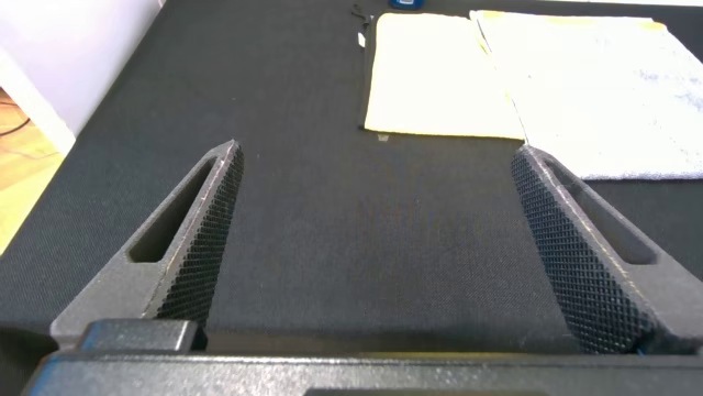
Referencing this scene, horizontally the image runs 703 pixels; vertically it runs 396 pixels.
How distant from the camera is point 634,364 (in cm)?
5.4

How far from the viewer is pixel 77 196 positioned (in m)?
0.360

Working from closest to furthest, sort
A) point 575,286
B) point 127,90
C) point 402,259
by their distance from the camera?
point 575,286, point 402,259, point 127,90

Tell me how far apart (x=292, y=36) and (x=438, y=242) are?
0.431 meters

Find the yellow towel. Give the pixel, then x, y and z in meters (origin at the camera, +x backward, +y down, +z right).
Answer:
[434,72], at (-0.509, -0.179, 0.129)

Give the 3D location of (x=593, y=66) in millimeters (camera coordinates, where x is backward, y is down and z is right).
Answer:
(-522, -193, 370)

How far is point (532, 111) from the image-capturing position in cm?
45.4

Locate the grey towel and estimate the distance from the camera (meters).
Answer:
(599,88), 0.491 meters

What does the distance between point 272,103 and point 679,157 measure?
1.651ft

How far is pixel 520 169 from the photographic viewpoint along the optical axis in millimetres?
123

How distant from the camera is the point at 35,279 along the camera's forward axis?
0.301 m

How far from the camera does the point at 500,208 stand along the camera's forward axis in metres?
0.375

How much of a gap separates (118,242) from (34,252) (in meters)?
0.071

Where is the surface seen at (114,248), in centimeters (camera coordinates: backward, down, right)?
(-32.4, 4.7, -21.1)

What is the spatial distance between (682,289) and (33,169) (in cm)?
145.7

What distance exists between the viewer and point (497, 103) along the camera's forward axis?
1.540 feet

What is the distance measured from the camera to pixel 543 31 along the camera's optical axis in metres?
0.578

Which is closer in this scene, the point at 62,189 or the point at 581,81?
the point at 62,189

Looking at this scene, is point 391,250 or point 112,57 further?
point 112,57
